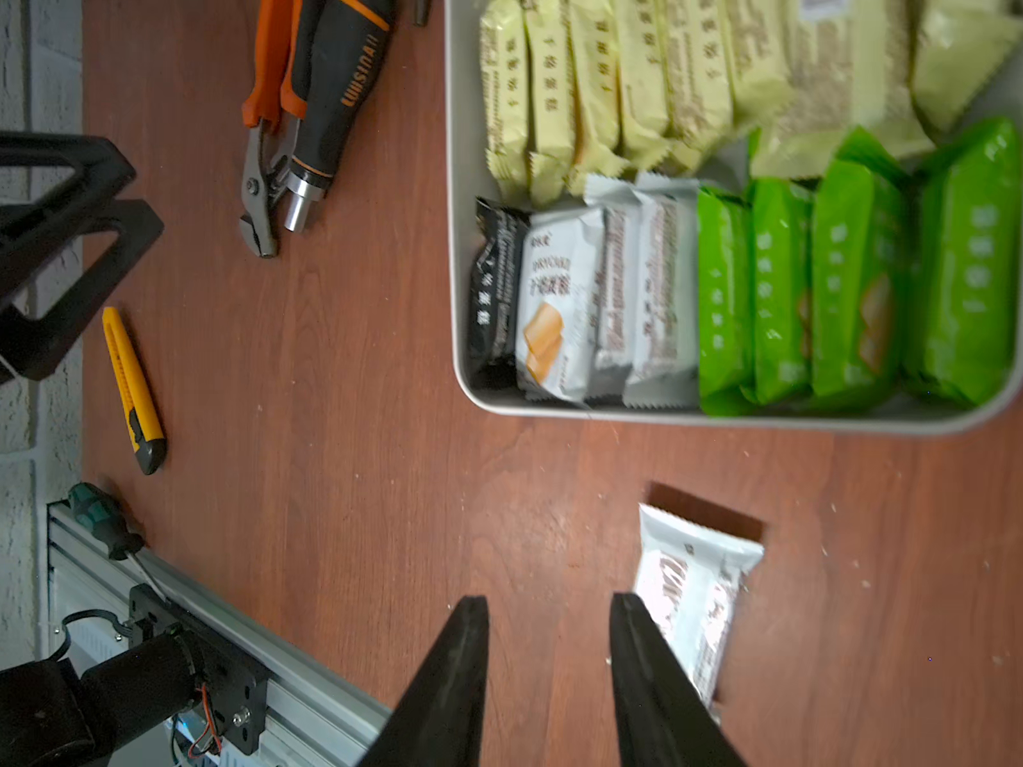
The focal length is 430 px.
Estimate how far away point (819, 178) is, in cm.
15.2
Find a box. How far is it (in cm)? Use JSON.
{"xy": [454, 198], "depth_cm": 19.2}
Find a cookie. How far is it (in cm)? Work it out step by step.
Position in the image: (723, 278)
Opposite edges: (698, 301), (752, 301)
Size in the image = 752 - 698 = 54 px
Actual size: about 1.9 cm
Distance from the camera = focal length * actual size / size in the image = 430 * 1.9 / 54 = 15.1 cm
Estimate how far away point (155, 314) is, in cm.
40.5
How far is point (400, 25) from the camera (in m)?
0.261
